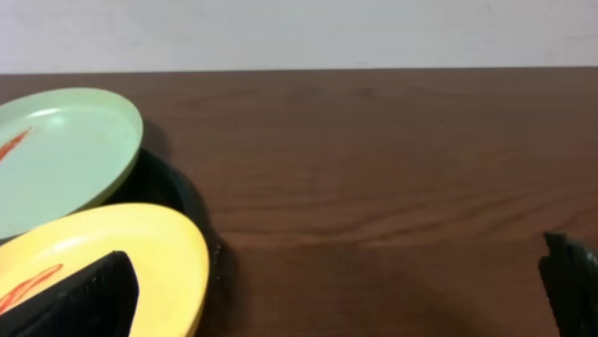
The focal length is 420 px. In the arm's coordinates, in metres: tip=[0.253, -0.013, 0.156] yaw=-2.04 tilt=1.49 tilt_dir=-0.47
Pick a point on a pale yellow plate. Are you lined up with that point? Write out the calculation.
Pale yellow plate: at (165, 269)
Going straight down, the gripper lands: below the picture
Offset right in the picture ≈ -0.108 m
Offset up in the picture ≈ 0.131 m
Picture right, in the arm's axes = (cos(yaw), sin(yaw)) = (cos(-2.04), sin(-2.04)) = (-0.452, -0.892)
Picture up, in the arm's axes = (-sin(yaw), cos(yaw)) = (0.892, -0.452)
Move = offset right × picture right + offset up × picture up = -0.108 × (-0.452, -0.892) + 0.131 × (0.892, -0.452) = (0.166, 0.037) m
New position = tip + move = (0.253, -0.013) + (0.166, 0.037) = (0.419, 0.024) m
Distance to move = √(0.166² + 0.037²) = 0.170 m
Lined up (within 0.02 m)? 0.170 ≥ 0.02, so no
